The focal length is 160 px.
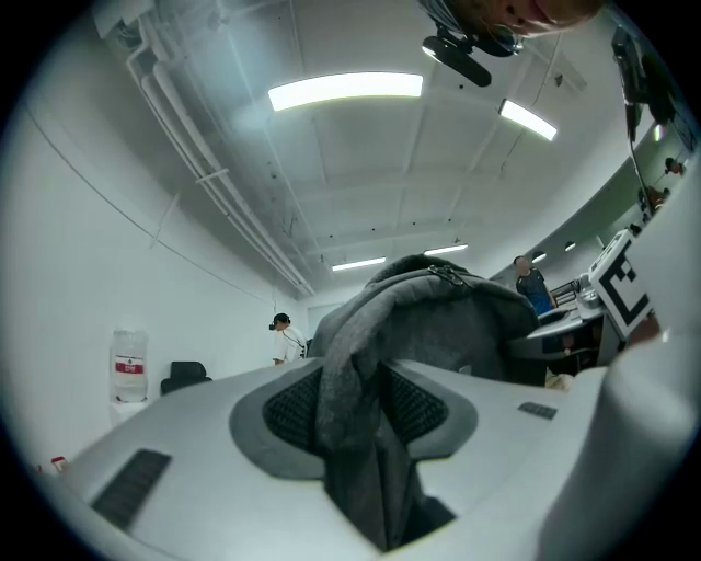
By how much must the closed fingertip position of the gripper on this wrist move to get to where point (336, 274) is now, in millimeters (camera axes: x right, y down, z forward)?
(-429, -235, 4403)

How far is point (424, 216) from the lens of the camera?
3537 mm

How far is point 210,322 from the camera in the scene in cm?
140.8

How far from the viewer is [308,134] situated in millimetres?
1639

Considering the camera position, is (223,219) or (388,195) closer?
(223,219)

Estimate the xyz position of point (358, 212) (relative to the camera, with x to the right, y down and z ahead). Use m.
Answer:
(0.130, -1.374, 3.138)

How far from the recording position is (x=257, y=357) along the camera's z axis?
6.807 ft

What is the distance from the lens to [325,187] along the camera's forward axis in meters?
2.48

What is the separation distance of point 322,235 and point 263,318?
2129 millimetres

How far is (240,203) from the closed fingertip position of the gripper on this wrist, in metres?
1.98

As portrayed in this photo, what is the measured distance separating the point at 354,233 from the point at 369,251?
28.29 inches

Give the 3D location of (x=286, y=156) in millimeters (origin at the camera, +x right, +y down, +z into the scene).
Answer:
(-889, -1694, 1840)

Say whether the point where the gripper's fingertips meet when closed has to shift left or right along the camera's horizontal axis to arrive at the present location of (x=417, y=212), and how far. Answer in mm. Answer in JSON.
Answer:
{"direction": "right", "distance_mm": 1452}

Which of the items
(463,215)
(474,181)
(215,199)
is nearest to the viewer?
(215,199)

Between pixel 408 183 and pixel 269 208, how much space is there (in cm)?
240.2

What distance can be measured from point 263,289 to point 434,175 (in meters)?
3.65

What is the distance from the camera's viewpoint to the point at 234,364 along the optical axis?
160.0 cm

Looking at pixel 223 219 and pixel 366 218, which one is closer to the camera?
pixel 223 219

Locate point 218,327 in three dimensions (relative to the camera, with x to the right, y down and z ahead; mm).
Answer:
(-1477, 510, 1505)

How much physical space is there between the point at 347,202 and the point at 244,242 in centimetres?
189.2

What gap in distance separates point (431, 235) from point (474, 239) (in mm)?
1766

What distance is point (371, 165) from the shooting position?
2.25 m

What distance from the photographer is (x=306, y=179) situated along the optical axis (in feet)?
7.40

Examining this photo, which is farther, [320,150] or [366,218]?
[366,218]

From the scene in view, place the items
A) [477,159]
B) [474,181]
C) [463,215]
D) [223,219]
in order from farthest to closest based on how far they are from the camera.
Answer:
[463,215], [474,181], [477,159], [223,219]

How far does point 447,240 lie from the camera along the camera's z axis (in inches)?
167.59

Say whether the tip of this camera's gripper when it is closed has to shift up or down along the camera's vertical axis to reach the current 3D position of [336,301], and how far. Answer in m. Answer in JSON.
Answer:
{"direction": "down", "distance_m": 0.485}
